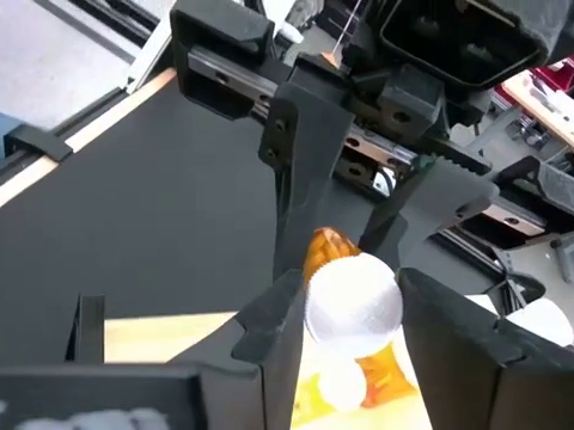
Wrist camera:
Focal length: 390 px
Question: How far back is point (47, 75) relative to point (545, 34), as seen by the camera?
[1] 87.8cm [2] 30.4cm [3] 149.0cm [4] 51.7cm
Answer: 3

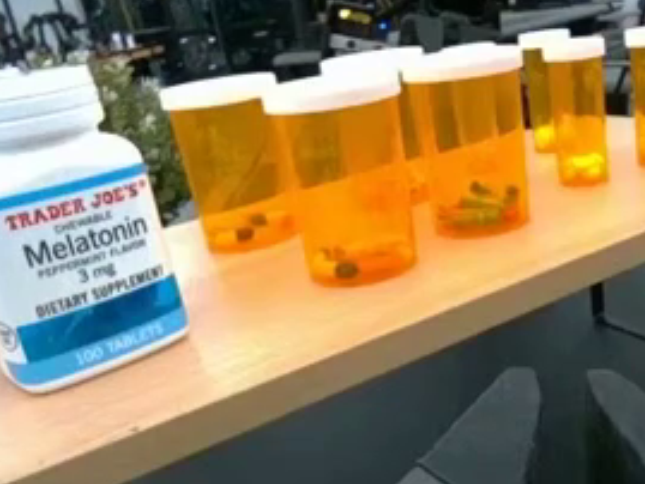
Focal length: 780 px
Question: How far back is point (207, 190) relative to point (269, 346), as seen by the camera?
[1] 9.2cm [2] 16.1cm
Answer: 1

